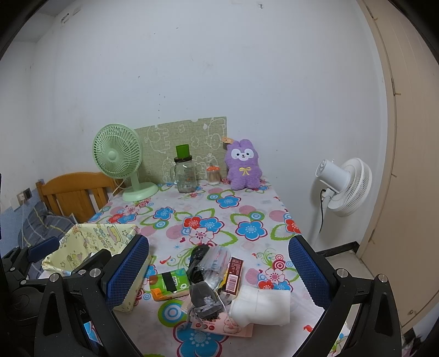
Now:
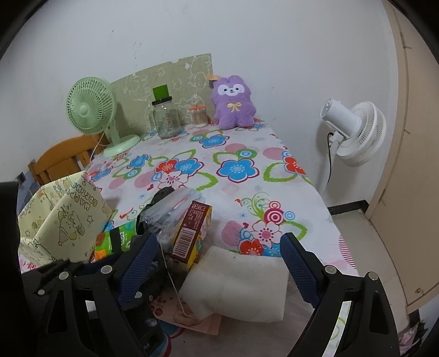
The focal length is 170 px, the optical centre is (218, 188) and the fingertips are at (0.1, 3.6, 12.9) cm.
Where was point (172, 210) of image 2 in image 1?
[215, 261]
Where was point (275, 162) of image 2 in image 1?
[278, 224]
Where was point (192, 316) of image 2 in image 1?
[235, 327]
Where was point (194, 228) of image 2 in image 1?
[237, 274]
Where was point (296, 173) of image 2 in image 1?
[294, 233]
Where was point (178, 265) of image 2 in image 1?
[228, 296]
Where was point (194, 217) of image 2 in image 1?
[235, 267]
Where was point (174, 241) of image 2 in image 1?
[225, 282]
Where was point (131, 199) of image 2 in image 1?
[167, 248]
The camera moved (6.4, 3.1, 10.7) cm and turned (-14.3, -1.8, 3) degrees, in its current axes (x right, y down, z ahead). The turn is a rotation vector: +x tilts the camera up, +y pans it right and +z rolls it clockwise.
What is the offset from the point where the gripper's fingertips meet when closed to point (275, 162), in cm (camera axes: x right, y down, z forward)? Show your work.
In image 1: (278, 224)
Lens distortion: too large to triangulate
Depth by eye ≈ 32.4 cm
Right of the camera ≈ 11.4 cm
Down from the camera ≈ -5.1 cm
Offset = (right, down, depth) - fingertips = (11.4, -5.1, 32.4) - (0.1, 3.6, 12.9) = (11.3, -8.7, 19.5) cm
Between the fingers? no
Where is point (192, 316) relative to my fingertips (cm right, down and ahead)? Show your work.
In image 1: (235, 327)
Lens distortion: too large to triangulate
Depth by eye ≈ 12.2 cm
Right of the camera ≈ -2.4 cm
Down from the camera ≈ 11.8 cm
Offset = (right, down, depth) - fingertips = (-2.4, 11.8, 12.2) - (0.1, 3.6, 12.9) = (-2.5, 8.2, -0.7) cm
Between the fingers? no
